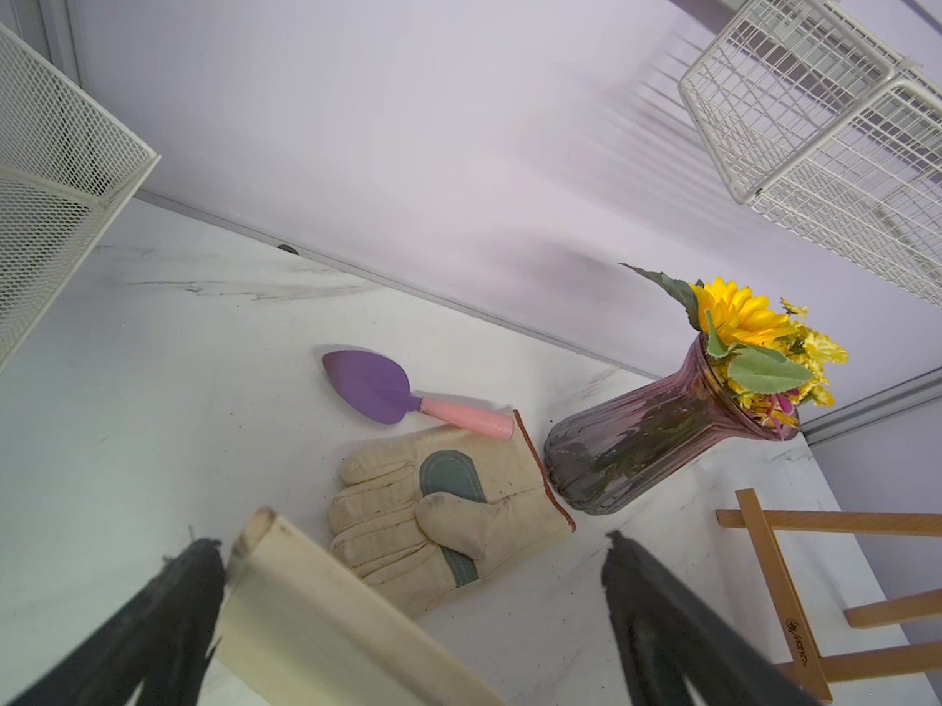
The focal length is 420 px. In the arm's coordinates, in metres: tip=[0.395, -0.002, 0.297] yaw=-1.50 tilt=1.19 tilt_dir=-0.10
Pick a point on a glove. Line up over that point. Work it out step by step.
Glove: at (440, 527)
Where the gripper would land: (267, 654)
Offset right in the picture ≈ 0.126 m
Offset up in the picture ≈ 0.087 m
Picture right, in the arm's axes = (cos(yaw), sin(yaw)) = (cos(-1.50), sin(-1.50)) = (0.071, -0.997)
Picture up, in the arm's axes = (-sin(yaw), cos(yaw)) = (0.997, 0.071)
Move = offset right × picture right + offset up × picture up = 0.126 × (0.071, -0.997) + 0.087 × (0.997, 0.071) = (0.096, -0.119) m
New position = tip + move = (0.395, -0.002) + (0.096, -0.119) = (0.491, -0.121) m
Distance to move = √(0.096² + (-0.119)²) = 0.153 m
Already lined up (within 0.02 m)? 0.153 ≥ 0.02, so no
